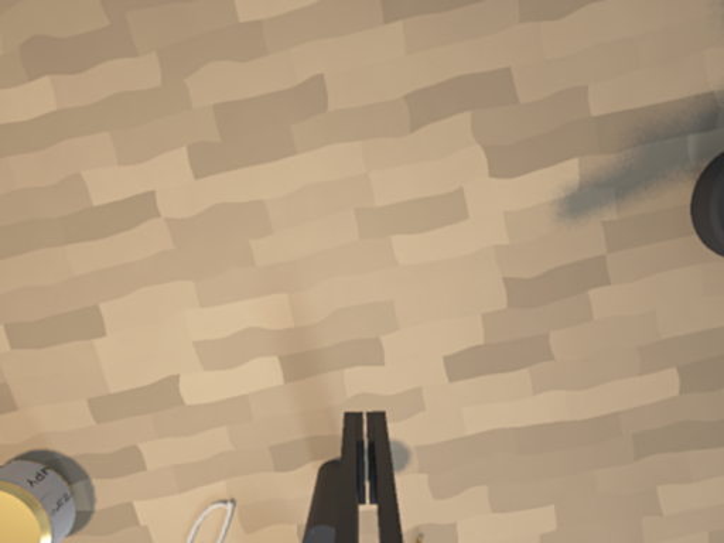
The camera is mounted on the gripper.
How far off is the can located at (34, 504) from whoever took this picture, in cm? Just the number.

30.7

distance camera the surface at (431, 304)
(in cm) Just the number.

30.8

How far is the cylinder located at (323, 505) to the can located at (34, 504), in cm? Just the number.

23.7

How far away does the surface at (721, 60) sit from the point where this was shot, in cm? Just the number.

27.7

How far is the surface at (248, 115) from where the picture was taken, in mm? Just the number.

292

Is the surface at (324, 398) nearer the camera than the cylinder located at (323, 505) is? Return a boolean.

false

